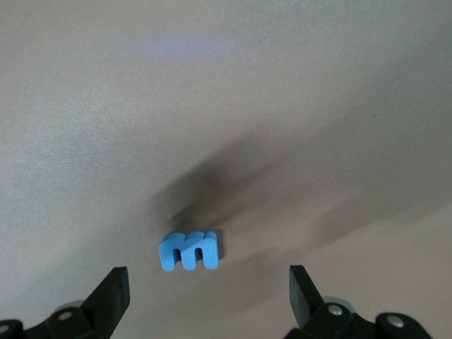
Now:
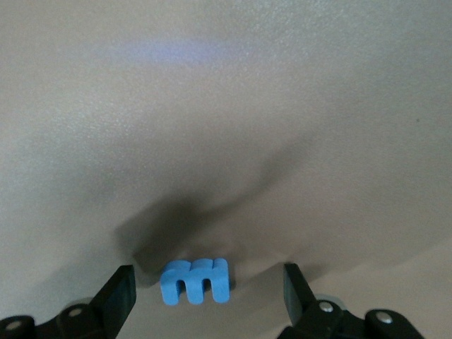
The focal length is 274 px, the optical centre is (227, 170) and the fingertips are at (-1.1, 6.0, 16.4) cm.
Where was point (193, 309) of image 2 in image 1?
[188, 274]
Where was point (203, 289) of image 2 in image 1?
[196, 257]
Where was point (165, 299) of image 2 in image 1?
[163, 265]
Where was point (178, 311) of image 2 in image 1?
[175, 275]
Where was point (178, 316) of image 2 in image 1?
[175, 280]
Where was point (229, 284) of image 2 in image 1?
[217, 254]
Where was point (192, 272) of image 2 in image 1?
[186, 242]
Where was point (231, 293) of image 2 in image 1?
[220, 261]
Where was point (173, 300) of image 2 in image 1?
[170, 266]
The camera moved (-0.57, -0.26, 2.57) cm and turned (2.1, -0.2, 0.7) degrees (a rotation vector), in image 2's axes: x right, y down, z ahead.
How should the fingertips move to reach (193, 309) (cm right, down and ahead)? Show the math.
In image 1: (188, 274)
Lens distortion: small
Corrected for the turn = (188, 274) rotated by (-2.1, 0.2, -0.7) degrees = (190, 286)
Disparity in y = 286 − 309 = -23 px
Pixels from centre = 286 − 170 = 116 px
Depth = (focal length × move down − pixels from centre × move ahead) ÷ disparity = (274 × (-0.26) − 116 × 2.57) ÷ (-23) = (-71.24 − 298.12) ÷ (-23) = -369.36 ÷ (-23) = 16.1 cm
Right of the camera = (x − centre x) × depth ÷ focal length = (193 − 227) × 16.1 ÷ 274 = -2.0 cm
Down from the camera = (y − centre y) × depth ÷ focal length = (309 − 170) × 16.1 ÷ 274 = 8.2 cm
From the fingertips = (right, down, depth) − fingertips = (-2.0, 8.2, 16.1) − (-1.1, 6.0, 16.4) = (-0.9, 2.2, -0.3) cm
Between the fingers? no
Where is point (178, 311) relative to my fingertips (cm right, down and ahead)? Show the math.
In image 1: (175, 275)
Lens distortion: small
Corrected for the turn = (175, 275) rotated by (-2.1, 0.2, -0.7) degrees = (177, 287)
Disparity in y = 287 − 311 = -24 px
Pixels from centre = 287 − 170 = 117 px
Depth = (focal length × move down − pixels from centre × move ahead) ÷ disparity = (274 × (-0.26) − 117 × 2.57) ÷ (-24) = (-71.24 − 300.69) ÷ (-24) = -371.93 ÷ (-24) = 15.5 cm
Right of the camera = (x − centre x) × depth ÷ focal length = (178 − 227) × 15.5 ÷ 274 = -2.8 cm
Down from the camera = (y − centre y) × depth ÷ focal length = (311 − 170) × 15.5 ÷ 274 = 8.0 cm
From the fingertips = (right, down, depth) − fingertips = (-2.8, 8.0, 15.5) − (-1.1, 6.0, 16.4) = (-1.7, 2.0, -0.9) cm
Between the fingers? no
